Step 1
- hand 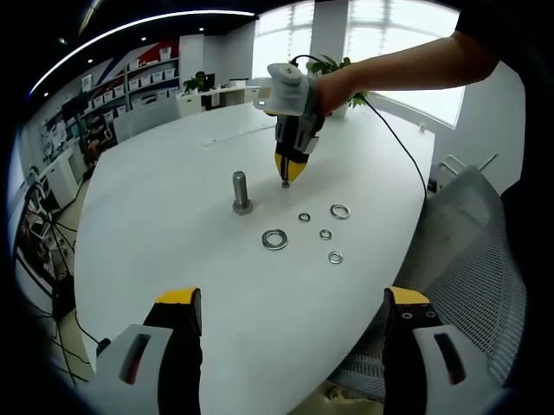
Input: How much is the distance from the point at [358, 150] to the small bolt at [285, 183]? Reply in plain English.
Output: It comes to 0.340 m.
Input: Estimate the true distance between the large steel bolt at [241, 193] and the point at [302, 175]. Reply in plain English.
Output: Approximately 0.164 m.
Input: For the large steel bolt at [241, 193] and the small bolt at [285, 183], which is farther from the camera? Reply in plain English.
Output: The small bolt sits farther back.
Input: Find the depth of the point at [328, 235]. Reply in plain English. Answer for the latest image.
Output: Somewhere near 0.260 m.
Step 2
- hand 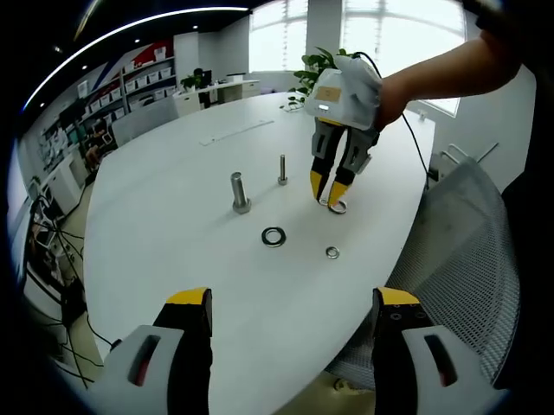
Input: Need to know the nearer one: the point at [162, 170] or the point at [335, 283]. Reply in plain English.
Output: The point at [335, 283] is closer to the camera.
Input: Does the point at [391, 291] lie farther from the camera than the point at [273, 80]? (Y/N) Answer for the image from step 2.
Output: N.
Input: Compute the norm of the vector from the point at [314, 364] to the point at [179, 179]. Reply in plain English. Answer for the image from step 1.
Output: It's about 0.406 m.
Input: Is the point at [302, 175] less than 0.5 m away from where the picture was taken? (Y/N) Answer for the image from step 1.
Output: Y.
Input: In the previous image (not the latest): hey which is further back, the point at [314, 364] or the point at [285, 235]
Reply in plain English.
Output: The point at [285, 235] is farther.
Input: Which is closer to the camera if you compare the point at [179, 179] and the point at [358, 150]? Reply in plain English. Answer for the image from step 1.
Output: The point at [179, 179] sits closer.
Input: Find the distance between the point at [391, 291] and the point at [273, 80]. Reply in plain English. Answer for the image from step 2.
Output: Somewhere around 4.002 m.
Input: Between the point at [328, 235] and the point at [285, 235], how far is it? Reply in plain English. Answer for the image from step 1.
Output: About 0.063 m, straight-line.
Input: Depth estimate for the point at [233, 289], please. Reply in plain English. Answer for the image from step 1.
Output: The point at [233, 289] sits about 0.189 m away.
